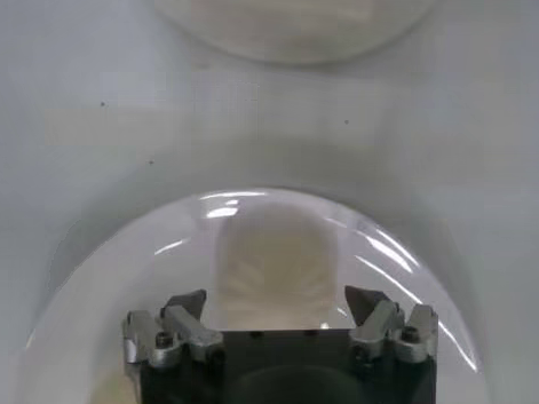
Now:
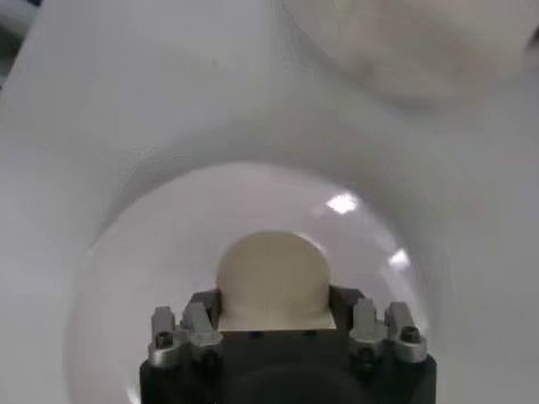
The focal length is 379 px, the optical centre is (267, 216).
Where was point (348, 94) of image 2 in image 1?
[267, 82]
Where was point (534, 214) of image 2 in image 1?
out of view
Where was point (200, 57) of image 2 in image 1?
[85, 104]
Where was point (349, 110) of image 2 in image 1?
[275, 99]
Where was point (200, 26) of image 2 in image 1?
[74, 71]
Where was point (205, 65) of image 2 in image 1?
[93, 111]
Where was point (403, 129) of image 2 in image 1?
[345, 98]
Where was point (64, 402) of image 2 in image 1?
out of view
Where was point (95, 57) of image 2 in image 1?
out of view
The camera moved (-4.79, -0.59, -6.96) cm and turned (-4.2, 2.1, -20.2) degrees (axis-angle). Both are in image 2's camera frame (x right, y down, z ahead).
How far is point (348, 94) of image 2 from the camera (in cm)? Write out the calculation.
Same point in image 1: (267, 82)
Lens distortion: small
Without the rotation = (267, 82) rotated by (4.2, -2.1, 20.2) degrees = (306, 57)
Shift in x = 306 - 348 = -42 px
Pixels from centre = 306 - 267 = 39 px
Depth = (focal length × move right - pixels from centre × move ahead) / shift = (379 × (-4.79) - 39 × (-6.96)) / (-42) = (-1815.41 - (-271.44)) / (-42) = -1543.97 / (-42) = 36.8 cm
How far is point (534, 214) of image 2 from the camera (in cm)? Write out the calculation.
Same point in image 1: out of view, so can't triangulate
Depth ≈ 37.6 cm
